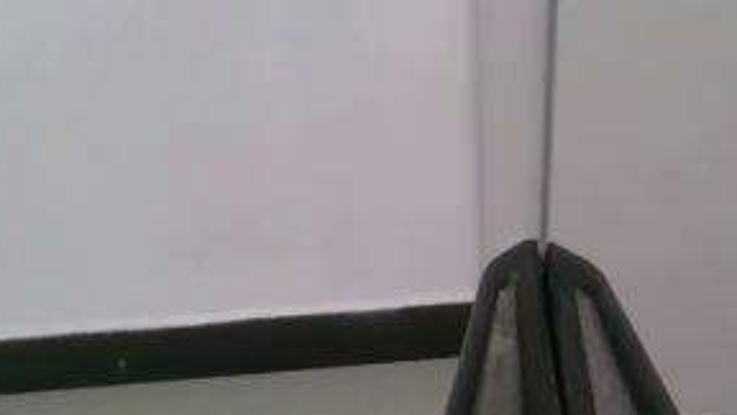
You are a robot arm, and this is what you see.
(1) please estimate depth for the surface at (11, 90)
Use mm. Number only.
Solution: 847
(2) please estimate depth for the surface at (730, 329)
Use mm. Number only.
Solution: 641
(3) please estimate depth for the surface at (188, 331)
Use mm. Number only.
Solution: 966
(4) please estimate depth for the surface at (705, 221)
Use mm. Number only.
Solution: 589
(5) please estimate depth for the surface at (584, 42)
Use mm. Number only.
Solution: 519
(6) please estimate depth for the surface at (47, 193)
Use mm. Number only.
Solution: 897
